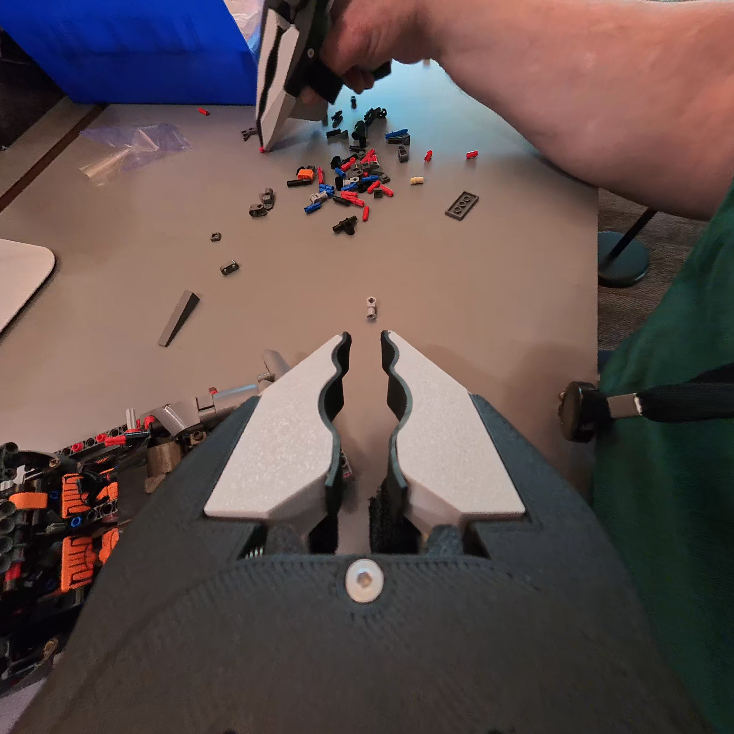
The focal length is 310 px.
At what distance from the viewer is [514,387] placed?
206 mm

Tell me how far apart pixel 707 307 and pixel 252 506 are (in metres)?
0.21

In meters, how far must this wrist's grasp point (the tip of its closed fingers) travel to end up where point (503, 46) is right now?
0.27

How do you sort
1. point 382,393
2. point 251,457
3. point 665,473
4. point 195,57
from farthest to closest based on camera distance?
point 195,57 > point 382,393 > point 665,473 > point 251,457

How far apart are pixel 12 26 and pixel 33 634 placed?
577 mm

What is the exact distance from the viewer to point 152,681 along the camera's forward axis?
0.130 ft

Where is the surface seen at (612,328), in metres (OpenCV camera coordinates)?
(0.808, -0.127, 1.014)

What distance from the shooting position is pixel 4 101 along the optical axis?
14.49 inches

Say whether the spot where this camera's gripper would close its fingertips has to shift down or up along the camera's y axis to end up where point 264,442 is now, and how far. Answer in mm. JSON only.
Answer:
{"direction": "down", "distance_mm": 35}

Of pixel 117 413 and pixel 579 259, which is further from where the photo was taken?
pixel 579 259

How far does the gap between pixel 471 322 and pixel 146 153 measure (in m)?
0.41

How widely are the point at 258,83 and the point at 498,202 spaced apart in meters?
0.26

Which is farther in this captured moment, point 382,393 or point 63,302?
point 63,302

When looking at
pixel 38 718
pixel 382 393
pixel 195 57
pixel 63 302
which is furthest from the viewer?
pixel 195 57

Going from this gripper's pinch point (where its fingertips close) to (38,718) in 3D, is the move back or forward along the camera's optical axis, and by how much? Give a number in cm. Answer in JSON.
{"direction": "back", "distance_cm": 11.2}

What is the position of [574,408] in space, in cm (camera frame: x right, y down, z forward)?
(10.7, 2.1, 15.9)

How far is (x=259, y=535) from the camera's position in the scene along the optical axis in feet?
0.20

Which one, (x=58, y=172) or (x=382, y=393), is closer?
(x=382, y=393)

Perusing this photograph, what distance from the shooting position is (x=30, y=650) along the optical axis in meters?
0.15

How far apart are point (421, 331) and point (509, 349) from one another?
0.06m

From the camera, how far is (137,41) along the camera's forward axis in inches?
12.89

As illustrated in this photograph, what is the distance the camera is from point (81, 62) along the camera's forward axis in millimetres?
357

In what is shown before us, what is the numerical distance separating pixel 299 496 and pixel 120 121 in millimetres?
544

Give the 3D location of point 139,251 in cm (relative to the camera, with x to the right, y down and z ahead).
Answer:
(-21.2, -10.7, 28.7)

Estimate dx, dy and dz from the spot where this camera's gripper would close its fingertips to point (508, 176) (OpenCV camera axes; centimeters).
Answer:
(13.2, -16.3, 13.6)

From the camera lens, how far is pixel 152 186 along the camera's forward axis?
32.5 cm

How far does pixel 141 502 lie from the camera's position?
0.504 ft
